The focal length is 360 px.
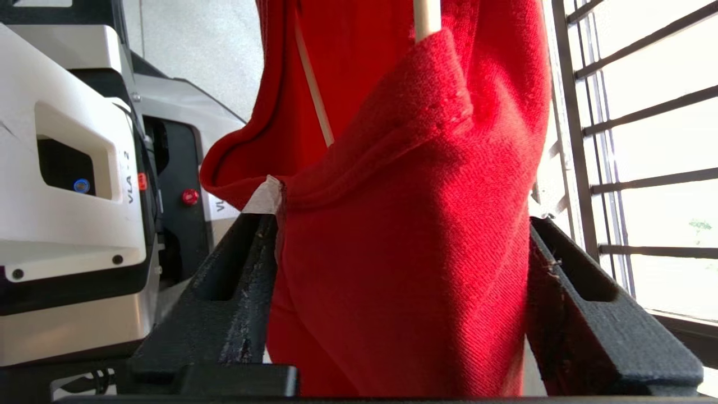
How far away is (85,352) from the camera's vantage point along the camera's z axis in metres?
0.409

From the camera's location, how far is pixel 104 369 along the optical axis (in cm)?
41.5

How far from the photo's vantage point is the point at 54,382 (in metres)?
0.407

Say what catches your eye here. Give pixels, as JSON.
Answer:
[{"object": "cloth", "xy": [403, 252]}, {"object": "hanger wire", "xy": [426, 17]}]

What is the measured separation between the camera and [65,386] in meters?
0.419

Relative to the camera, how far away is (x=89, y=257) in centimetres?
42.0
